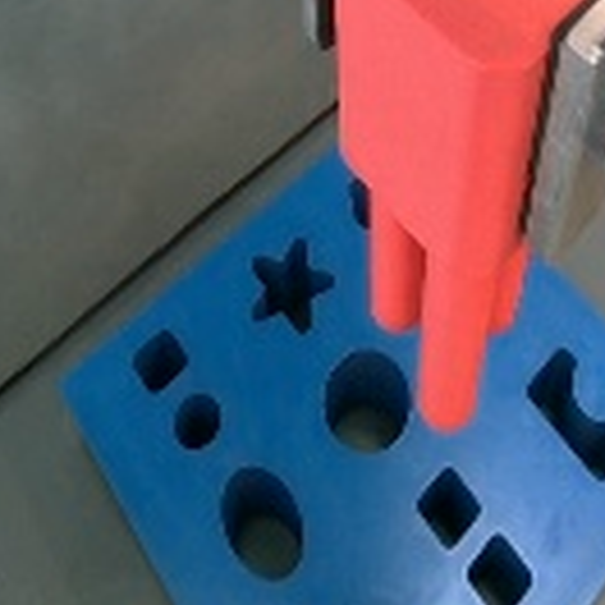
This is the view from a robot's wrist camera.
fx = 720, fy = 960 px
please estimate depth for the spot at [506, 533] I'd estimate 12.7in.
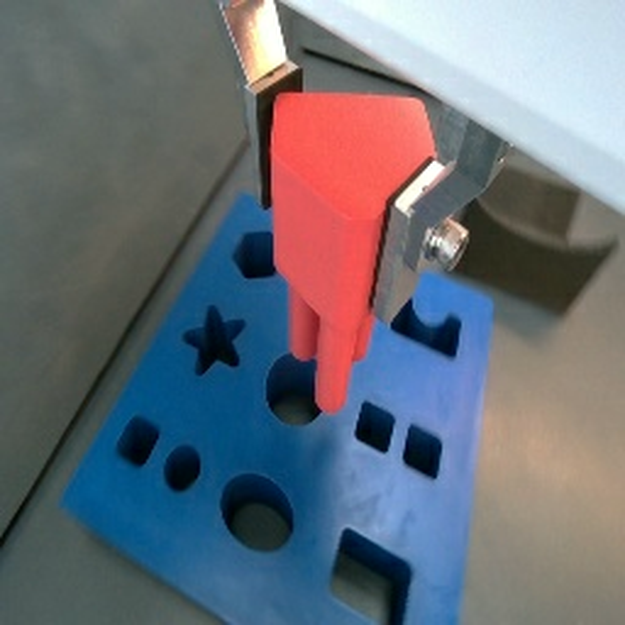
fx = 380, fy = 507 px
please estimate depth for the spot at [79, 159] I'd estimate 11.9in.
